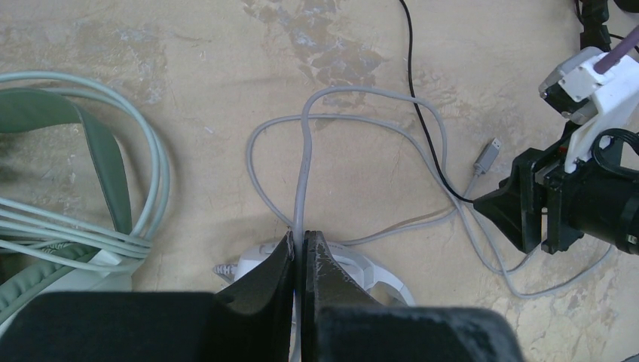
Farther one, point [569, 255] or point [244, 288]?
point [569, 255]

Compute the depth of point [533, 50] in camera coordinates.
about 43.1 cm

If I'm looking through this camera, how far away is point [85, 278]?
about 20.6 cm

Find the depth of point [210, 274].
about 30.0 cm

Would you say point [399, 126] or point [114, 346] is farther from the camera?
point [399, 126]

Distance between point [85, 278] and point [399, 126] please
about 31.4 cm

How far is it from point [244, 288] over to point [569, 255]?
about 48.5 cm

